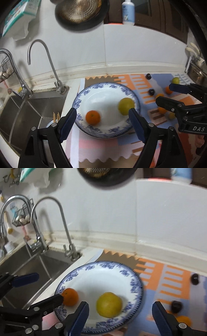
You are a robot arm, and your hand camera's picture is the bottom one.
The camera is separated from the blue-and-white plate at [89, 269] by 12.8 inches.
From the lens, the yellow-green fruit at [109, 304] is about 7.0 inches away.
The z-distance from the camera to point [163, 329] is 2.6 inches.
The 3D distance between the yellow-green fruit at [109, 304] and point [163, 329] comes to 4.8 inches.
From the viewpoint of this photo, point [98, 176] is 11.0 inches away.
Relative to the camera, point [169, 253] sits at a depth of 11.7 inches.
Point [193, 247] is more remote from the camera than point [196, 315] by 4.3 inches.
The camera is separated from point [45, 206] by 21.4 inches.
